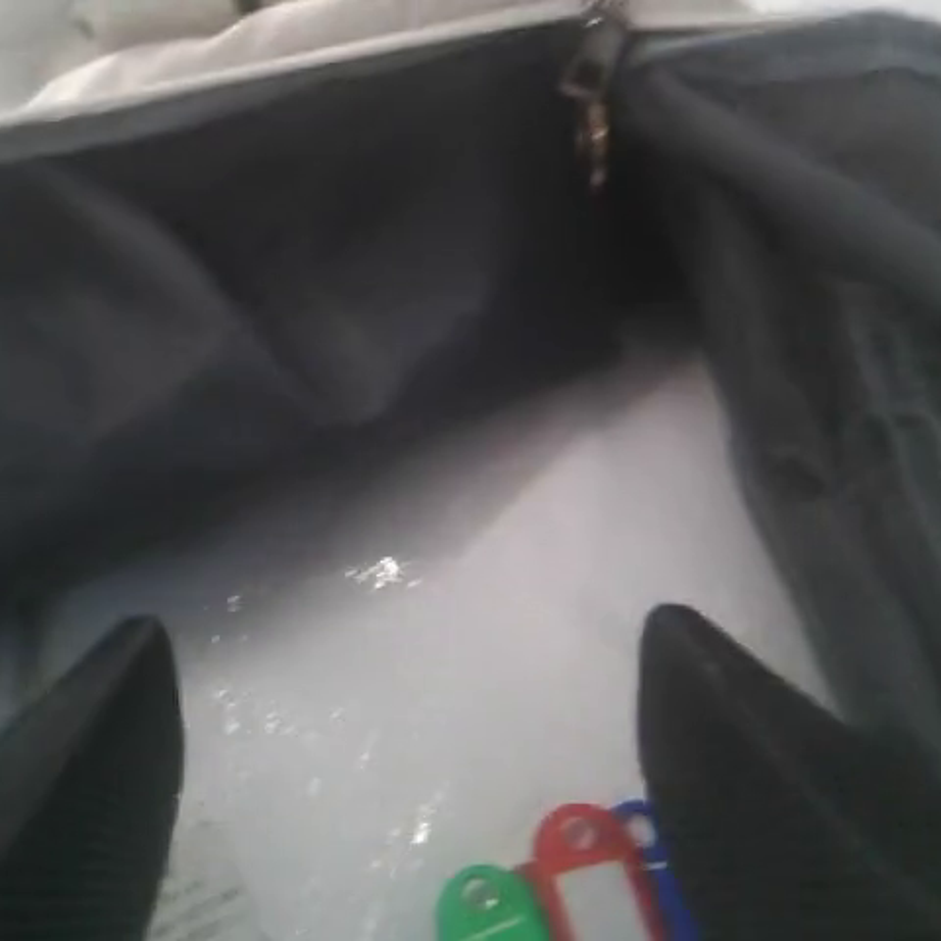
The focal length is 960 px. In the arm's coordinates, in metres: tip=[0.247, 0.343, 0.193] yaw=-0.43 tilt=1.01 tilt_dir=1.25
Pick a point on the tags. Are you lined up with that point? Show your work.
Tags: pixel (559, 892)
Spot straight below the gripper: (472, 902)
Error right in the image: about 0.019 m
Error up in the image: about 0.002 m
Image right, in the arm's axes = (cos(yaw), sin(yaw)) = (cos(-0.43), sin(-0.43)) = (0.909, -0.417)
Image up, in the arm's axes = (-sin(yaw), cos(yaw)) = (0.417, 0.909)
Move = error right * image right + error up * image up = 0.019 * (0.909, -0.417) + 0.002 * (0.417, 0.909) = (0.018, -0.006) m
Target = tip + move = (0.247, 0.343) + (0.018, -0.006) = (0.265, 0.337) m
Distance to move = sqrt(0.018^2 + (-0.006)^2) = 0.019 m
Lined up (within 0.02 m)? 0.019 < 0.02, so yes
